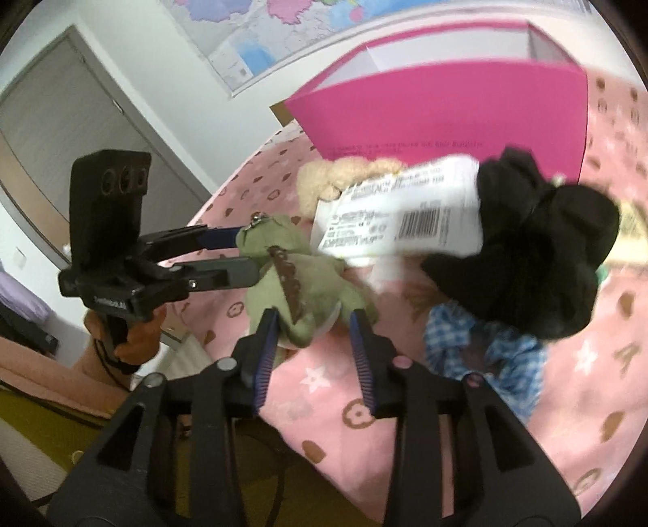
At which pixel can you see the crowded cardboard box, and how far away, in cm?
no crowded cardboard box in this image

